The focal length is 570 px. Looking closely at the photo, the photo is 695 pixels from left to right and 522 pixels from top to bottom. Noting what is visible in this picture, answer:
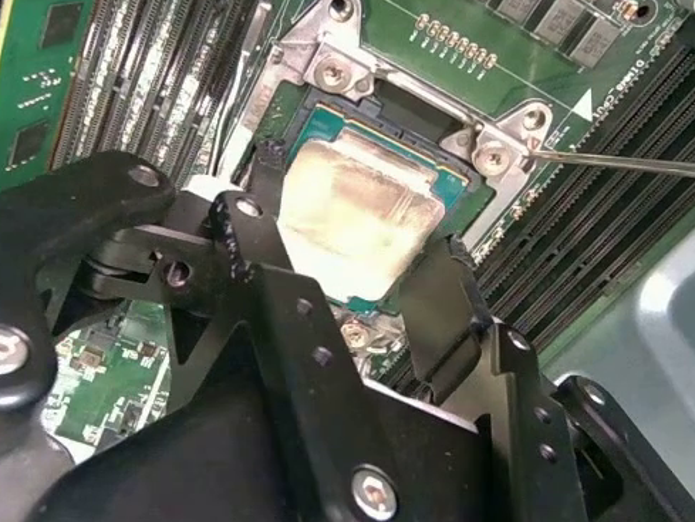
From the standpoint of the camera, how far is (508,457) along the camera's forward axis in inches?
3.34

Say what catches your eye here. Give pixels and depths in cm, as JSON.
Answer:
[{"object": "thin locking lever", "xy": [661, 165], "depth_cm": 11.0}, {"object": "cpu", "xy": [363, 215], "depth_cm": 15.1}]

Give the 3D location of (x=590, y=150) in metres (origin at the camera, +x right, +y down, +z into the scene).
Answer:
(0.064, -0.029, 0.150)

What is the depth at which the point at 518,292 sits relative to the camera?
0.578ft

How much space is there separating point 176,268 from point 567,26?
0.329 ft

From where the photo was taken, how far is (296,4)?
0.126 metres

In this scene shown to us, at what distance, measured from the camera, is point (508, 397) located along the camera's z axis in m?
0.098

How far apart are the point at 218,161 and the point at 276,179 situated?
0.076ft

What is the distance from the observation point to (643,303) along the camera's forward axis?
0.175 metres

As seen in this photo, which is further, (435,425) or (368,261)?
(368,261)

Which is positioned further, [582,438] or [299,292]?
[582,438]

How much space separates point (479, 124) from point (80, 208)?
9.6cm

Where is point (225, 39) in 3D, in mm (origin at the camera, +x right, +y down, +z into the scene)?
(-29, -52, 129)

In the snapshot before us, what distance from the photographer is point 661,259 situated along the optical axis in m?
0.172

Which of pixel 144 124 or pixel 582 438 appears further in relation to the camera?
pixel 144 124

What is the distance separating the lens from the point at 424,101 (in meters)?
0.141

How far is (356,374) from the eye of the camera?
80mm

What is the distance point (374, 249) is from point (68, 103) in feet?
0.285
